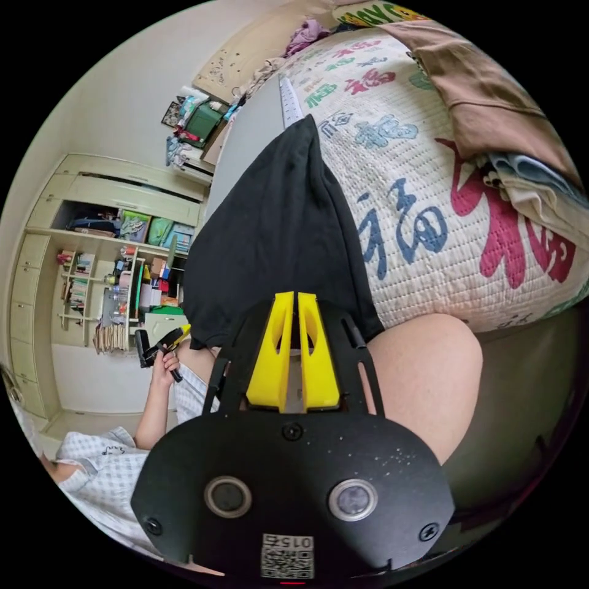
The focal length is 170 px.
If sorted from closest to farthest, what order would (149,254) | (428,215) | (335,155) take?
1. (428,215)
2. (335,155)
3. (149,254)

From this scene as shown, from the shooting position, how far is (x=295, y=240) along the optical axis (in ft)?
0.66

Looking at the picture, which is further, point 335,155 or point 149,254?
point 149,254

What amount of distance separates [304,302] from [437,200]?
154 mm

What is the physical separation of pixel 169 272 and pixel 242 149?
1.89 metres

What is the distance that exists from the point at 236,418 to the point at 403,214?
190 millimetres

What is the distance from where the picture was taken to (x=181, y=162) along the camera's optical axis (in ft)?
4.17

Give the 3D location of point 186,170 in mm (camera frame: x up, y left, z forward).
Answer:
(1455, 1234, 1398)

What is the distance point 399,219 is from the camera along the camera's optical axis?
0.452ft

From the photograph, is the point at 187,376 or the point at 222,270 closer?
the point at 222,270

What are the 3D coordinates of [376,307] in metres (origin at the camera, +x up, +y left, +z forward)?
(-0.007, -0.081, 0.165)

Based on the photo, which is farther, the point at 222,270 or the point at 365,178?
the point at 222,270

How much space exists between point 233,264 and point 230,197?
16.2 cm

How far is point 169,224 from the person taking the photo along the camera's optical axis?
1785 mm

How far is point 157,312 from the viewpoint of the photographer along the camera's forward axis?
1.69 m

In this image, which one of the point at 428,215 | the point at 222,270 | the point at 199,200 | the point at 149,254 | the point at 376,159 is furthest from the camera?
the point at 199,200

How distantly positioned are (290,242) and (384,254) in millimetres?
109

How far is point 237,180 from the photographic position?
399mm

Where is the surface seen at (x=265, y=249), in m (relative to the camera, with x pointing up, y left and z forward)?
(0.069, 0.043, 0.232)

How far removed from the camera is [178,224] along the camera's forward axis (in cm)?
189.9

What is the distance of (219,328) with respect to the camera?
310 millimetres

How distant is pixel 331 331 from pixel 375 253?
0.356 feet

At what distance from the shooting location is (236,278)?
0.27 meters
